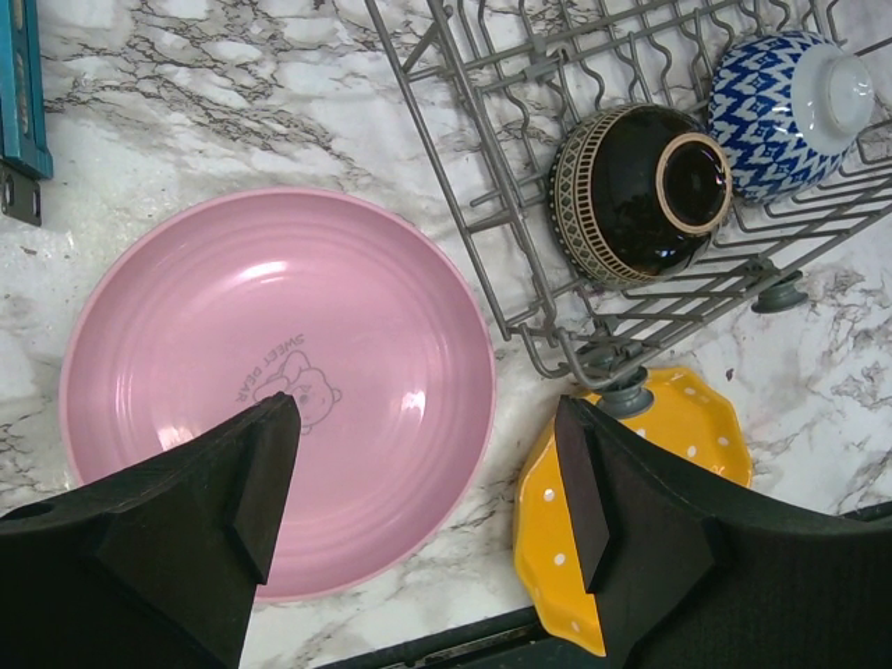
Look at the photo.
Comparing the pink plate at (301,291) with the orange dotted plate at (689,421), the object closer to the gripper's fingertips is the pink plate.
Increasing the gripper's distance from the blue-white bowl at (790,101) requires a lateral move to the left.
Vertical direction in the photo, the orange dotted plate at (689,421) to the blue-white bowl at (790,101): up.
